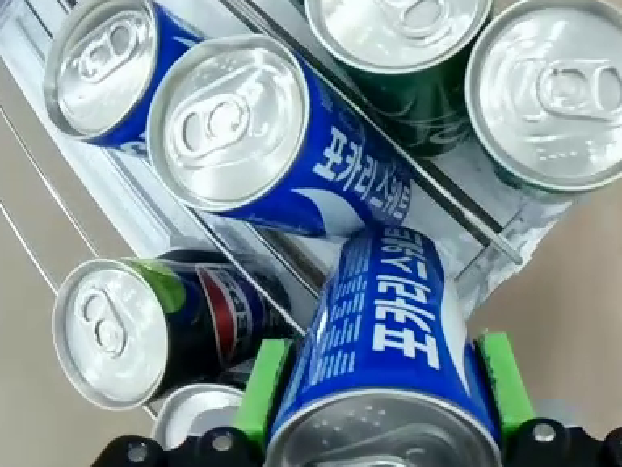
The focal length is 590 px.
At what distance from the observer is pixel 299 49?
0.987 feet

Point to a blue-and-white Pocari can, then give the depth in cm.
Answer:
[380, 333], 12.5 cm

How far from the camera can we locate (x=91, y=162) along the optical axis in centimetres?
33.9

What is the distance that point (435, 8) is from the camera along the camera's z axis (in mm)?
144

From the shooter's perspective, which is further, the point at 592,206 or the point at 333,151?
the point at 592,206

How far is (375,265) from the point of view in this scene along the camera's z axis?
165mm

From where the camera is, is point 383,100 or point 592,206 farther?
point 592,206

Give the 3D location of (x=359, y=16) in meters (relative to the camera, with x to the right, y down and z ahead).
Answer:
(0.012, -0.058, 0.149)

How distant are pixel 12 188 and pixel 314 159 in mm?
297

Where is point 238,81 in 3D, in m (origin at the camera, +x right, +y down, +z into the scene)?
(-0.020, -0.040, 0.152)

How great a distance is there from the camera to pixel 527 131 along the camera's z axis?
135 millimetres

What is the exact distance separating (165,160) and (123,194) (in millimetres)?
187

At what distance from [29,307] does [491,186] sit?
0.30 m

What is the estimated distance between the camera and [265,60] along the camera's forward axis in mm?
150

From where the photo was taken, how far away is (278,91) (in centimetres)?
14.9

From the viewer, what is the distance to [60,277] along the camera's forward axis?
1.157ft

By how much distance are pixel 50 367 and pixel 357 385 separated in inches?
12.39

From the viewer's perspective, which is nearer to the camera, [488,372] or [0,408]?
[488,372]
